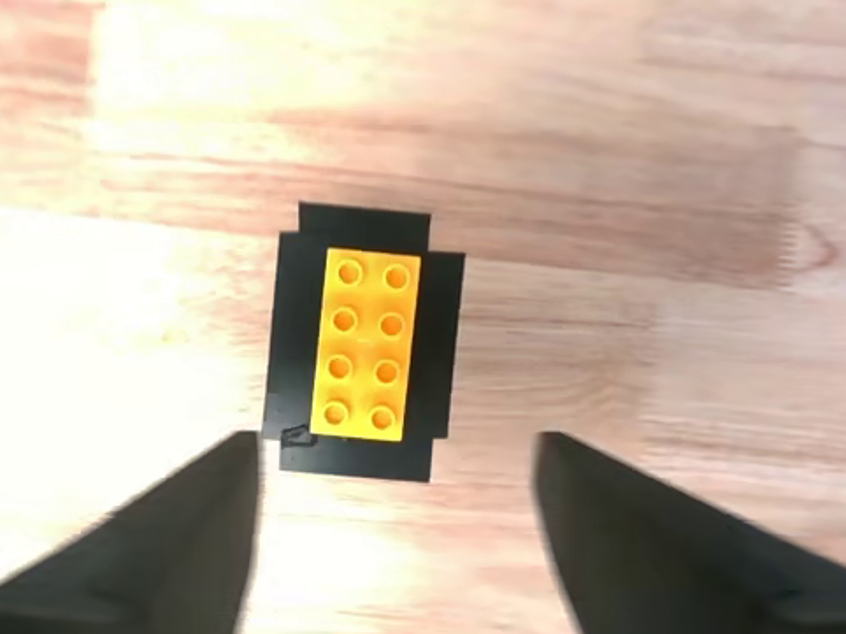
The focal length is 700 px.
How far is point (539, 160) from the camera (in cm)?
25.9
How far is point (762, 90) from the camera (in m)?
0.258
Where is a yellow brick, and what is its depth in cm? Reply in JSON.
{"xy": [371, 292], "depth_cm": 24.1}
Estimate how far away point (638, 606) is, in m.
0.078
